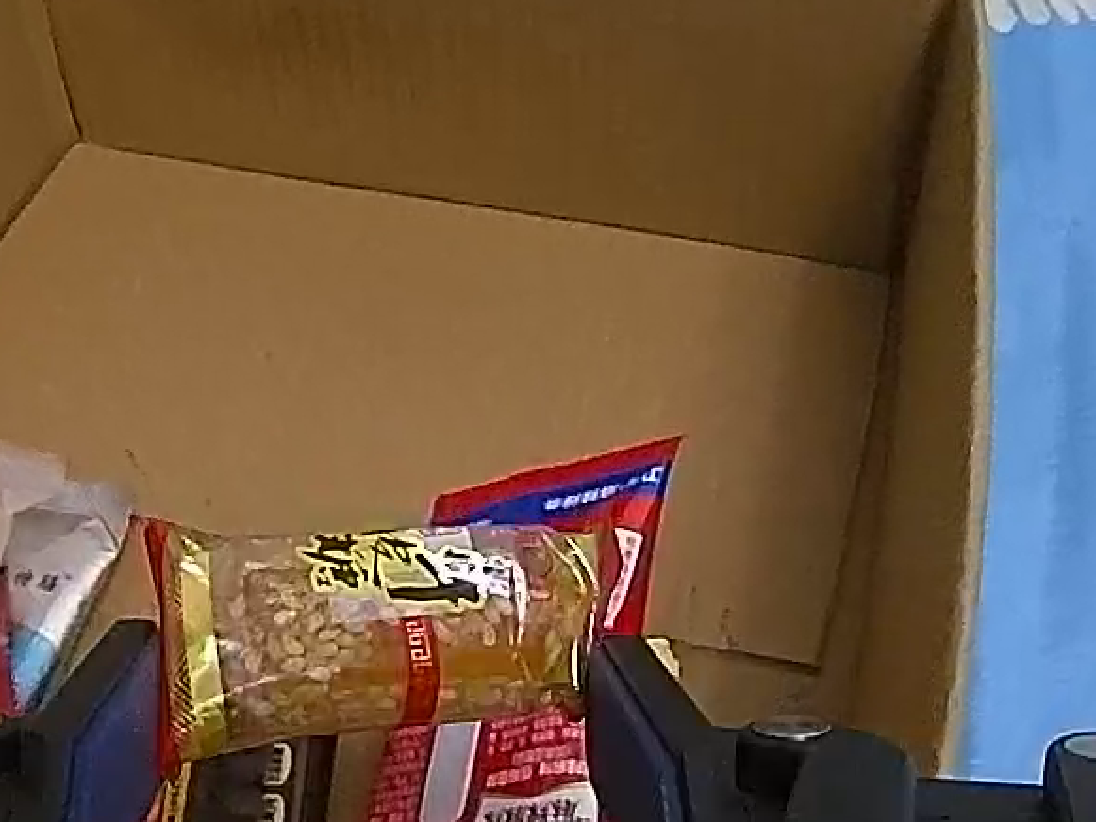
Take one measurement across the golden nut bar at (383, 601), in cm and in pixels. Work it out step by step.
Physical size ≈ 2.1 cm
Edge pixels: (379, 531), (391, 728)
Size in the image = √((391 - 379)² + (728 - 531)²) = 197 px
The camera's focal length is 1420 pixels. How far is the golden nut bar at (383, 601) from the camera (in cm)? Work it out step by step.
Distance from the camera = focal length · physical size / size in the image = 1420 · 2.1 / 197 = 15.1 cm
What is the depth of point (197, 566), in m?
0.144
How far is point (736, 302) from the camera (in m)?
0.377
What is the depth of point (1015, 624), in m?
0.325
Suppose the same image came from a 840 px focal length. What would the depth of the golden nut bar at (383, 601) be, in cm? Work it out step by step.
Distance from the camera = focal length · physical size / size in the image = 840 · 2.1 / 197 = 9.0 cm
